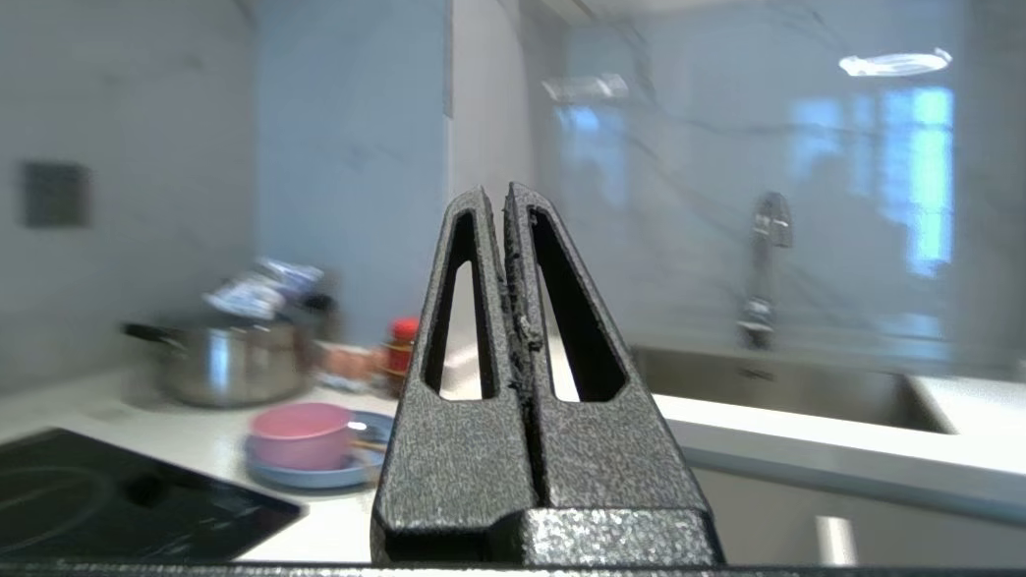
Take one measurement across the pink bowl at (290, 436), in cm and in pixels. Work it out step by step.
Actual size ≈ 10.5 cm
Opposite edges: (252, 436), (351, 436)
Size in pixels = 351 − 252 = 99 px
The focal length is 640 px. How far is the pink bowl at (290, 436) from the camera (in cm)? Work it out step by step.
Distance = focal length × actual size / size in pixels = 640 × 10.5 / 99 = 67.9 cm
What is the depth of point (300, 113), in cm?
116.5
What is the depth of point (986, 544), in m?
0.745
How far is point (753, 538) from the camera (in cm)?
87.0
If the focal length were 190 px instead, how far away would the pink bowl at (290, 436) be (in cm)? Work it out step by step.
Distance = focal length × actual size / size in pixels = 190 × 10.5 / 99 = 20.2 cm
